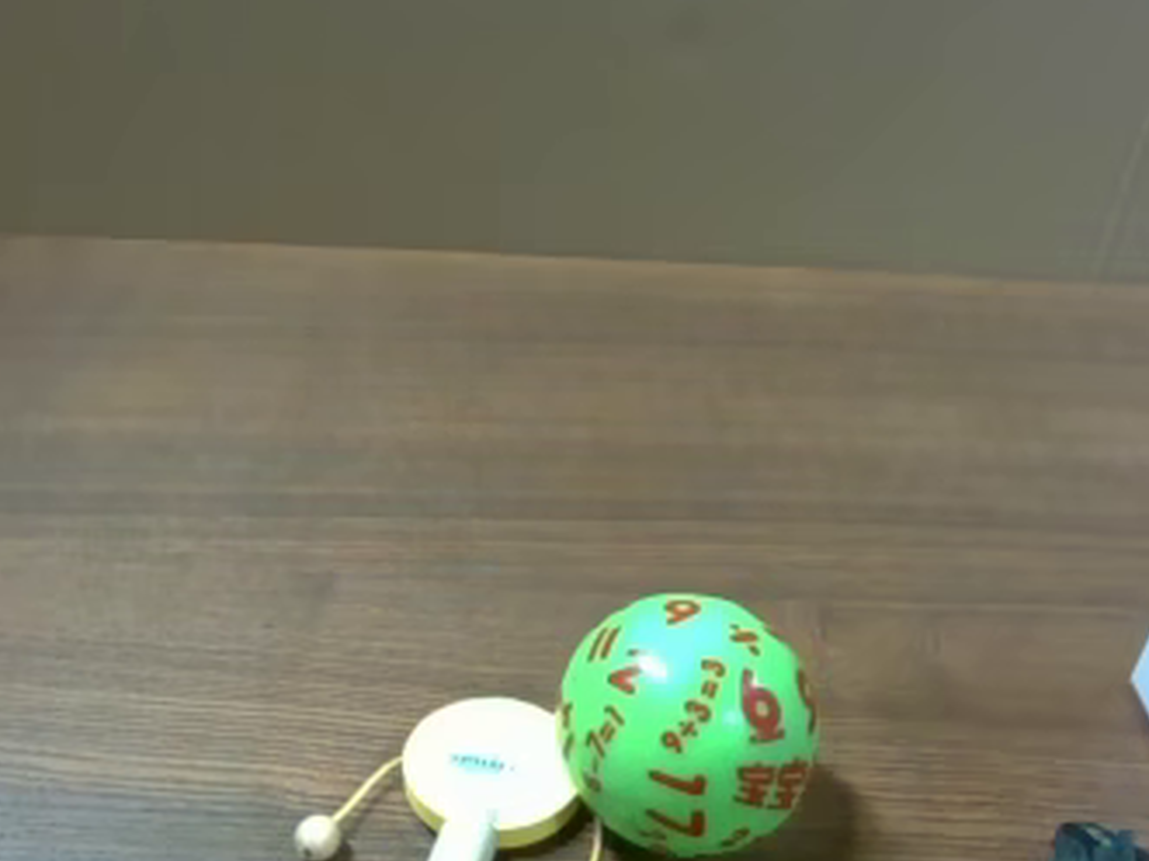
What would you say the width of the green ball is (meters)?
Probably around 0.062m.
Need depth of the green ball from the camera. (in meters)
Roughly 0.262m.
